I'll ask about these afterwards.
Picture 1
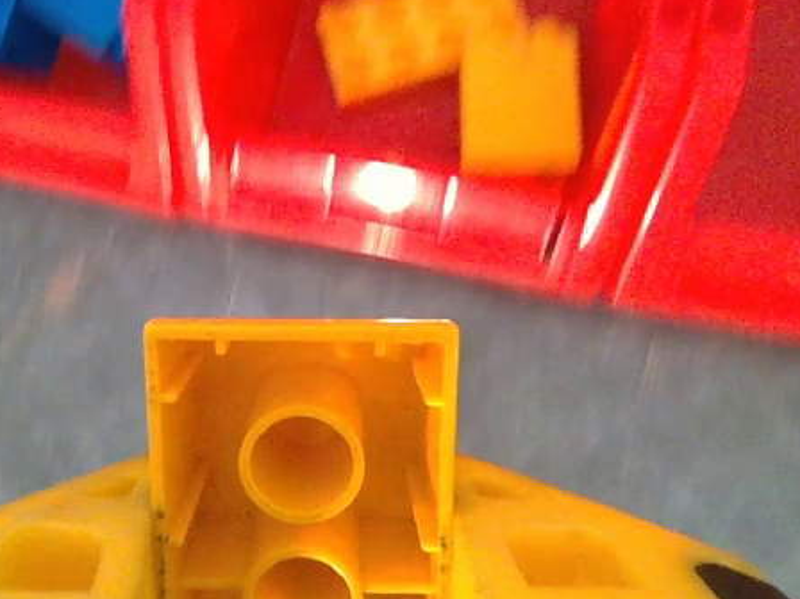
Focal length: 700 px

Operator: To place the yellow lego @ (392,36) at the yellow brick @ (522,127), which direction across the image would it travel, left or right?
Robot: Right
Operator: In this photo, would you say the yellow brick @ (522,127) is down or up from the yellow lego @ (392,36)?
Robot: Down
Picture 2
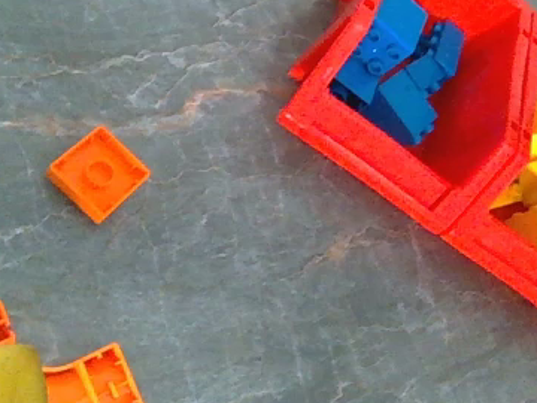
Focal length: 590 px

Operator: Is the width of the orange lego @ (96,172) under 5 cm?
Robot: Yes
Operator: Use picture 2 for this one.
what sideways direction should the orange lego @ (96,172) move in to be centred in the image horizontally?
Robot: Right
